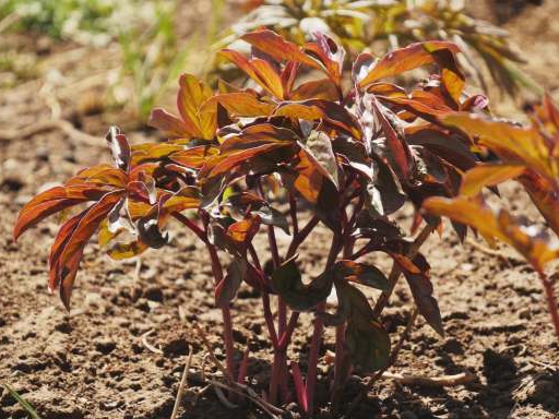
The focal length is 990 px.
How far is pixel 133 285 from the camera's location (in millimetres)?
2787

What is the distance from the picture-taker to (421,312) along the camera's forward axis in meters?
1.87

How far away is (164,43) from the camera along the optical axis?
4.71 metres

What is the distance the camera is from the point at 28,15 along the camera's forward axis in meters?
5.08

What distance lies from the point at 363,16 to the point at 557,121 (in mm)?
1091

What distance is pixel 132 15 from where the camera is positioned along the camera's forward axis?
201 inches

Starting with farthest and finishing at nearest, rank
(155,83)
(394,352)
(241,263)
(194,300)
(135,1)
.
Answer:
1. (135,1)
2. (155,83)
3. (194,300)
4. (394,352)
5. (241,263)

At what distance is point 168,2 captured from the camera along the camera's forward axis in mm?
5396

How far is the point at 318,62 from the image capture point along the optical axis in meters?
1.91

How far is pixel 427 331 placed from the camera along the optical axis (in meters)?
2.53

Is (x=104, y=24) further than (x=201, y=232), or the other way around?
(x=104, y=24)

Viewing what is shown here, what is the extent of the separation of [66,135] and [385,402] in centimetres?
222

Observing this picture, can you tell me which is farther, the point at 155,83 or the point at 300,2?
the point at 155,83

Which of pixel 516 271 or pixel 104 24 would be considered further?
pixel 104 24

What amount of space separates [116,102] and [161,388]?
2.24 metres

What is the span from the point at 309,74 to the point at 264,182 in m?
2.11

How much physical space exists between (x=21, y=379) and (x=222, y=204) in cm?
80

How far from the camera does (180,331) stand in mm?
2553

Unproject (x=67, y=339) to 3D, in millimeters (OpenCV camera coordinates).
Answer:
(-536, 329, 2491)

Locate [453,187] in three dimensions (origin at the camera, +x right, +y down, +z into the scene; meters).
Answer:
(0.33, -0.04, 1.88)

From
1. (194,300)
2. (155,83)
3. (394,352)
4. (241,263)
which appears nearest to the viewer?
(241,263)

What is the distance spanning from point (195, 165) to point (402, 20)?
1.25 meters

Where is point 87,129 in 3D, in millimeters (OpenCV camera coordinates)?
(-795, -333, 4093)
